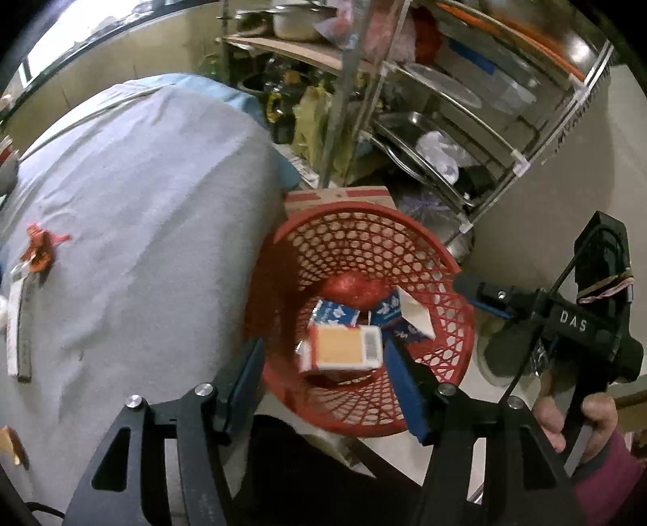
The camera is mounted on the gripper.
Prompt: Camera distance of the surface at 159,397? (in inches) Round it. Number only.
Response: 5

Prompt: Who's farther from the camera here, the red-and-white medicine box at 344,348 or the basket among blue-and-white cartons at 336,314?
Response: basket among blue-and-white cartons

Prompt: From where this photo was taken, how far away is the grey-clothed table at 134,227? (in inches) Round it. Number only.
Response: 6

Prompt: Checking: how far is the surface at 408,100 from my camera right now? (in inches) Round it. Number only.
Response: 27

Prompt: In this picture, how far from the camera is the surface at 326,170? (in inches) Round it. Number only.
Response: 24

